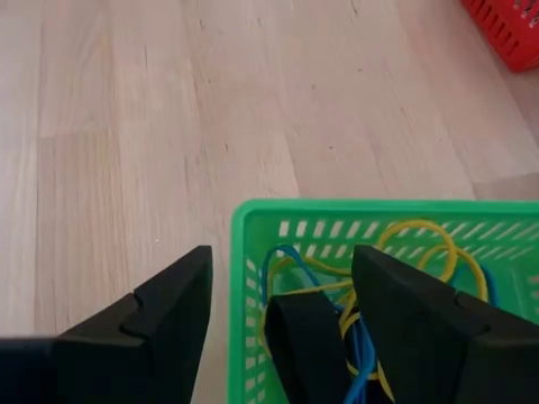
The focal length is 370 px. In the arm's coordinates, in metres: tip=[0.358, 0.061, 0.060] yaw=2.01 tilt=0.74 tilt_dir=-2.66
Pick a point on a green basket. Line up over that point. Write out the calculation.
Green basket: at (255, 225)
Going straight down, the gripper lands at: (281, 294)
Error right in the image ≈ -0.011 m
Error up in the image ≈ 0.019 m
Image right, in the arm's axes = (cos(yaw), sin(yaw)) = (cos(2.01), sin(2.01)) = (-0.425, 0.905)
Image up, in the arm's axes = (-sin(yaw), cos(yaw)) = (-0.905, -0.425)
Move = error right × image right + error up × image up = -0.011 × (-0.425, 0.905) + 0.019 × (-0.905, -0.425) = (-0.013, -0.018) m
New position = tip + move = (0.358, 0.061) + (-0.013, -0.018) = (0.345, 0.043) m
Distance to move = √((-0.013)² + (-0.018)²) = 0.022 m
Lined up to begin with (within 0.02 m)? 0.022 ≥ 0.02, so no
